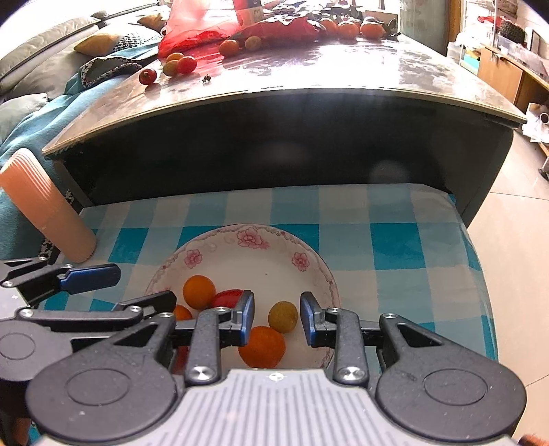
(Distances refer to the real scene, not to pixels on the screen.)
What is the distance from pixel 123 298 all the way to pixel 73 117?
0.368m

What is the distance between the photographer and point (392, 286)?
0.224 meters

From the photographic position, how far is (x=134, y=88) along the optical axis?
1.042 feet

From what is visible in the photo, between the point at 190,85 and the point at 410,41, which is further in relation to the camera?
the point at 410,41

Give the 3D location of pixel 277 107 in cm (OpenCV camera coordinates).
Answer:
(0.1, -12.0, 21.2)

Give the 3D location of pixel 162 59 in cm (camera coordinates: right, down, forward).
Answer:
(-29.0, -45.9, 48.8)

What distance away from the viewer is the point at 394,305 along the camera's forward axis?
8.44 inches

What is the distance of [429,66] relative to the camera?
22.8 centimetres

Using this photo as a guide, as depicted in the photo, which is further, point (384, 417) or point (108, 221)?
point (108, 221)

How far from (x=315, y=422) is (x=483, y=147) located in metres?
0.319

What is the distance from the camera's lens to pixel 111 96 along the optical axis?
0.333m

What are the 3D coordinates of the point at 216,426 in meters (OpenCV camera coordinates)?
(-0.012, 0.037, 0.040)

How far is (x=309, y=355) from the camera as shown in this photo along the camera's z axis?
18.8cm

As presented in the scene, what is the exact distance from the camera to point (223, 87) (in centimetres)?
21.3

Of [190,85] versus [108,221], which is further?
[108,221]

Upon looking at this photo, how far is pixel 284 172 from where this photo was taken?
28.7 cm

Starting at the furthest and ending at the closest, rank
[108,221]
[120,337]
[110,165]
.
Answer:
[108,221] → [110,165] → [120,337]

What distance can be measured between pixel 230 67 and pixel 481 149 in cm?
32.3

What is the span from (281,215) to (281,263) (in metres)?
0.070

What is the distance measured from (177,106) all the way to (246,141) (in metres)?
0.081

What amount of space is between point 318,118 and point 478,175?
0.221 metres

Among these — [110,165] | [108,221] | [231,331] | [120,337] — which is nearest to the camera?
[120,337]

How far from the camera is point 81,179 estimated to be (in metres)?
0.318
